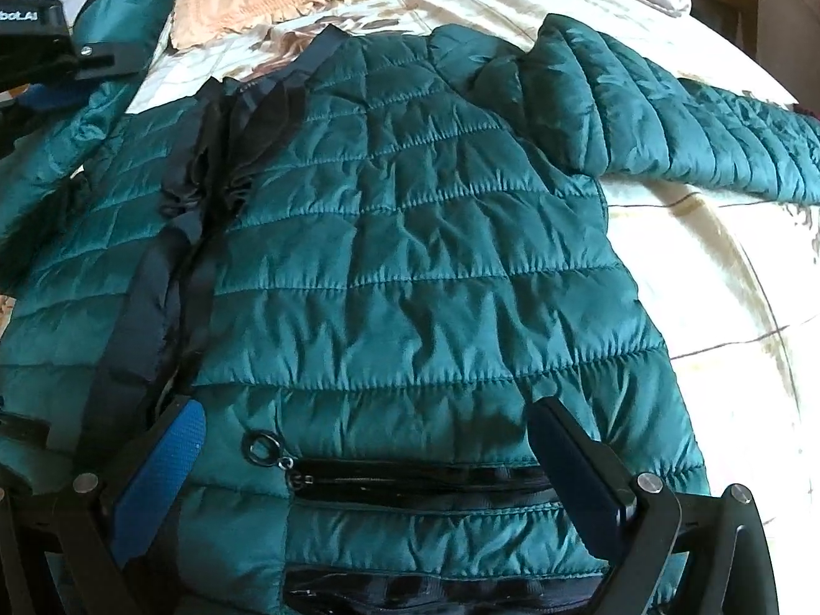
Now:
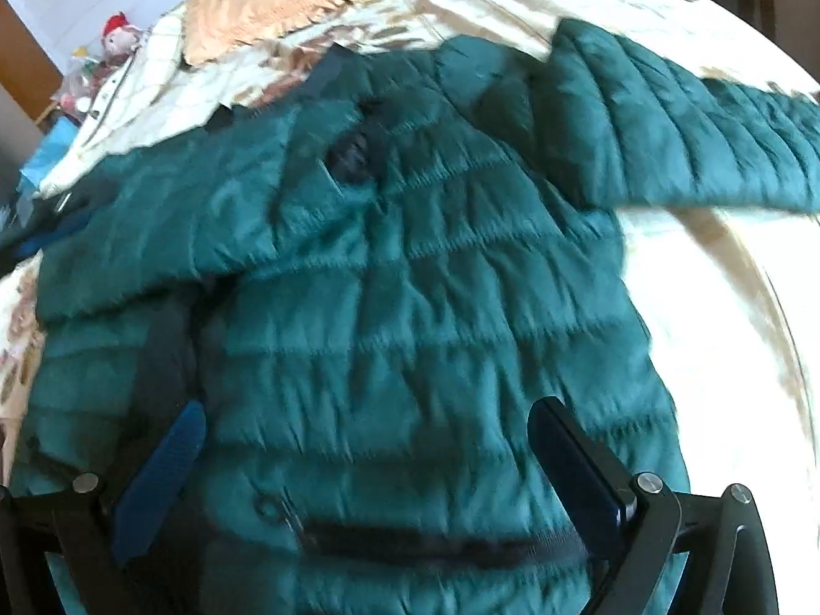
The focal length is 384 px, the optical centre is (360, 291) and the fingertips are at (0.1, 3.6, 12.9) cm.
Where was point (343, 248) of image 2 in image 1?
[336, 198]
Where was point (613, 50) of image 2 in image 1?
[598, 42]
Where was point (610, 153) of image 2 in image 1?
[594, 125]
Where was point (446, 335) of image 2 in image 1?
[443, 273]
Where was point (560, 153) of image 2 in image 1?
[548, 123]
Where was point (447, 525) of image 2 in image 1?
[453, 452]
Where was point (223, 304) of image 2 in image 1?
[213, 248]
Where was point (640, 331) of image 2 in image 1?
[627, 278]
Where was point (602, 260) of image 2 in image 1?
[588, 215]
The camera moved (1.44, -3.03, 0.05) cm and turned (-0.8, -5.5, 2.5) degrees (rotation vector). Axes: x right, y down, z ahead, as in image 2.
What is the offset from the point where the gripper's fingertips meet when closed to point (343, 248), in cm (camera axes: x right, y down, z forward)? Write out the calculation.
In image 1: (336, 198)
Lens distortion: small
Without the rotation = (336, 198) rotated by (0.8, 5.5, -2.5) degrees = (369, 193)
Parallax in y = 193 - 248 = -55 px
Pixels from centre = 193 - 291 = -98 px
Depth = (focal length · move down - pixels from centre · move ahead) / parallax = (384 · (-3.03) - (-98) · 0.05) / (-55) = (-1163.52 - (-4.9)) / (-55) = -1158.62 / (-55) = 21.1 cm
Right of the camera = (x - centre x) · depth / focal length = (343 - 360) · 21.1 / 384 = -0.9 cm
Down from the camera = (y - centre y) · depth / focal length = (248 - 291) · 21.1 / 384 = -2.4 cm
Offset = (right, down, depth) - fingertips = (-0.9, -2.4, 21.1) - (0.1, 3.6, 12.9) = (-1.0, -6.0, 8.2) cm
Between the fingers? no
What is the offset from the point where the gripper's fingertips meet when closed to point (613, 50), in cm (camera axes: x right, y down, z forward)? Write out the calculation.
In image 1: (598, 42)
Lens distortion: too large to triangulate
Depth by eye ≈ 16.9 cm
Right of the camera ≈ 16.2 cm
Down from the camera ≈ -15.5 cm
Offset = (right, down, depth) - fingertips = (16.2, -15.5, 16.9) - (0.1, 3.6, 12.9) = (16.1, -19.1, 4.0) cm
Between the fingers? no
